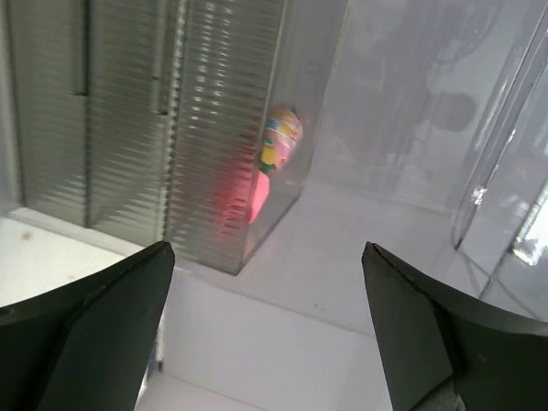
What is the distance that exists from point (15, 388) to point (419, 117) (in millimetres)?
355

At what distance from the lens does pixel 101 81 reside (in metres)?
0.19

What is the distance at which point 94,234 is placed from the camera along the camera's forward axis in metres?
0.22

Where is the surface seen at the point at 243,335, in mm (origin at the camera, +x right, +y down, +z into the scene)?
(-50, 211, 582)

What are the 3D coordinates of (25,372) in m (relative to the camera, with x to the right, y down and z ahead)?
(-0.046, 0.031, 0.066)

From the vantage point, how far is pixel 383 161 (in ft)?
1.21

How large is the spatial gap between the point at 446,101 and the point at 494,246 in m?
0.17

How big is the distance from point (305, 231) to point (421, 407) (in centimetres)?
33.5

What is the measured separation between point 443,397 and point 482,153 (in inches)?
12.74

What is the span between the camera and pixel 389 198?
1.257 feet

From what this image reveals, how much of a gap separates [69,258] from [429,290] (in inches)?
12.19

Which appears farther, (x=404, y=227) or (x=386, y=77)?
(x=404, y=227)

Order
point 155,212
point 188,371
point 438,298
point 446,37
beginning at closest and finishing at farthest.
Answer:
point 438,298 < point 155,212 < point 446,37 < point 188,371

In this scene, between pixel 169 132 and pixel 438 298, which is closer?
pixel 438 298

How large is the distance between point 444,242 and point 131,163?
327mm

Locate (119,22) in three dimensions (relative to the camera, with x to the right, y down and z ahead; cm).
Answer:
(-7.4, -8.7, 17.2)

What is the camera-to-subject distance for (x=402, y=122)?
0.35 meters

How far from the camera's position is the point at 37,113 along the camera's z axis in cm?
20.5

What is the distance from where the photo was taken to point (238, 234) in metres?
0.20

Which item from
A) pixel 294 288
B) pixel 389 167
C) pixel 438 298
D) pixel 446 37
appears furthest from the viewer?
pixel 294 288

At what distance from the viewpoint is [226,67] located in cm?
17.0

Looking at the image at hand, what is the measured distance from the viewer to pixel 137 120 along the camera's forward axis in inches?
7.40

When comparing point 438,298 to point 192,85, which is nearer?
point 438,298
